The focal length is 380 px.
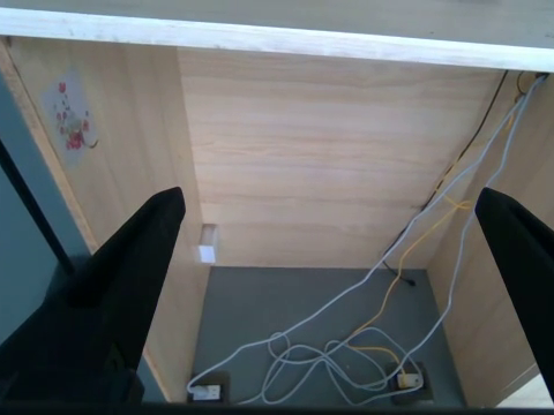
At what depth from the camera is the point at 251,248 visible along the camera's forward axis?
125.7 centimetres

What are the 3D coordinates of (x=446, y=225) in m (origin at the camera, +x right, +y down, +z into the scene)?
(0.534, 0.058, 1.175)

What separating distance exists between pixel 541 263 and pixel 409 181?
102.2 cm

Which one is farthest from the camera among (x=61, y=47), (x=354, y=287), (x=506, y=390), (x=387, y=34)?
(x=354, y=287)

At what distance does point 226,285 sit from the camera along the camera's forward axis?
1277mm

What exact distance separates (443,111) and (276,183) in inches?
18.26

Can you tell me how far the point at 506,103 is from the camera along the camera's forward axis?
0.860 meters

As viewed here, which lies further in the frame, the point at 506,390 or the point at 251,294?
the point at 251,294

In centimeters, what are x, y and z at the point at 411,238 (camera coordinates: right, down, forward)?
(43.9, 10.2, 122.3)

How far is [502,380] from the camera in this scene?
898 millimetres

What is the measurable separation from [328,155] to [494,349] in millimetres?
654

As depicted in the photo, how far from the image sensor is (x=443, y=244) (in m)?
1.197

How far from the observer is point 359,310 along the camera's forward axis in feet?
4.012

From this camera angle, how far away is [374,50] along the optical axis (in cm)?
23.8

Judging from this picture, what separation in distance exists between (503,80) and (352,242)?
0.632 metres

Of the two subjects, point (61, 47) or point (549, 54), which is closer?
point (549, 54)

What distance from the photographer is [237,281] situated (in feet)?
4.217

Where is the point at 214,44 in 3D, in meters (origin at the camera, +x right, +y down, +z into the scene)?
(-0.037, -0.098, 0.237)

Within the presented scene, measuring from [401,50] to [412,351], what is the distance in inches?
43.43

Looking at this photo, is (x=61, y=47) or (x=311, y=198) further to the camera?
(x=311, y=198)

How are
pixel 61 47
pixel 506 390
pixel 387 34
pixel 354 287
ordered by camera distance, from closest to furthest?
pixel 387 34, pixel 61 47, pixel 506 390, pixel 354 287

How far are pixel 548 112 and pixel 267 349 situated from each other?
3.093 ft

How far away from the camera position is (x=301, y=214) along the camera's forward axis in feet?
3.779
